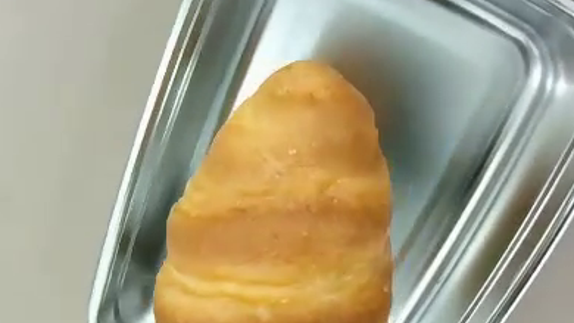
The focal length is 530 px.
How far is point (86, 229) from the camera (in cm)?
24.1
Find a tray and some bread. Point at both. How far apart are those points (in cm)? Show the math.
Tray: pixel (489, 77), depth ~ 17.8 cm
Bread: pixel (274, 283), depth ~ 9.5 cm
Gap in the image plane ~ 9.3 cm
Depth gap = 17.8 - 9.5 = 8.3 cm
Distance = sqrt(gap in the image plane**2 + depth gap**2) = sqrt(9.3**2 + 8.3**2) = 12.5 cm
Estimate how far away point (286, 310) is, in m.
0.093
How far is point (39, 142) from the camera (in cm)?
23.0
